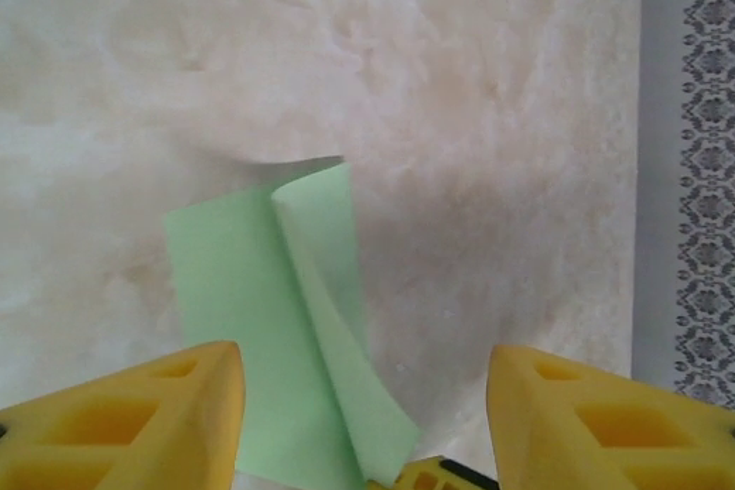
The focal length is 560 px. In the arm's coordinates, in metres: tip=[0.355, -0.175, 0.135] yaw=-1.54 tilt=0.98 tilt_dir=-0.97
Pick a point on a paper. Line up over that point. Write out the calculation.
Paper: pixel (265, 256)
Spot straight below the gripper: (55, 280)
Gap right in the picture ~ 0.083 m
Gap up in the picture ~ -0.002 m
Picture right, in the arm's axes = (cos(yaw), sin(yaw)) = (cos(-1.54), sin(-1.54)) = (0.031, -1.000)
Picture up, in the arm's axes = (-sin(yaw), cos(yaw)) = (1.000, 0.031)
Move = gap right * picture right + gap up * picture up = 0.083 * (0.031, -1.000) + (-0.002) * (1.000, 0.031) = (0.001, -0.083) m
Goal = tip + move = (0.355, -0.175) + (0.001, -0.083) = (0.356, -0.258) m
Length of the move = sqrt(0.001**2 + (-0.083)**2) = 0.083 m
Lined up before the move (within 0.02 m)? 0.083 >= 0.02, so no
